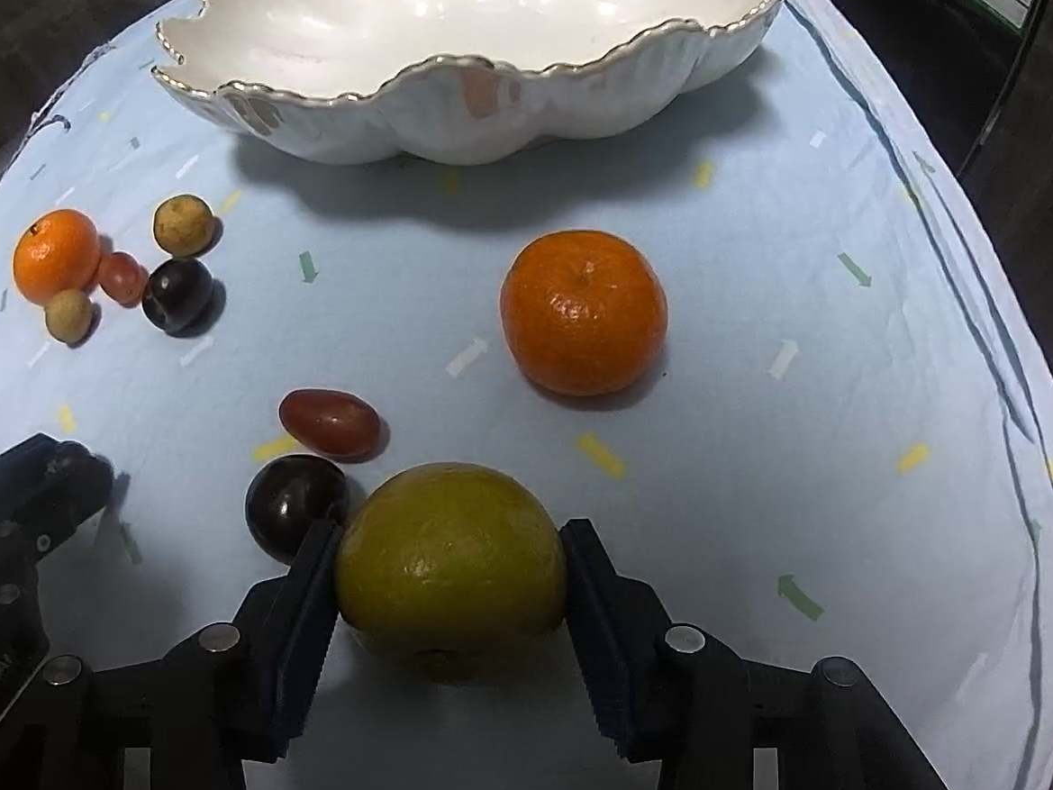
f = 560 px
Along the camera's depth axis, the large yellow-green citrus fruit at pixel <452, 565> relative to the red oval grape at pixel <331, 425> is closer.
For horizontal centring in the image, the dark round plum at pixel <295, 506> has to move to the right.
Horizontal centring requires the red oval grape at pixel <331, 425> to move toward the right.
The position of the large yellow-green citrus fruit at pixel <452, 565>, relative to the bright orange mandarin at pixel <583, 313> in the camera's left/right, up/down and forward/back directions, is 3.1 cm to the left, 4.8 cm down and 3.8 cm back.
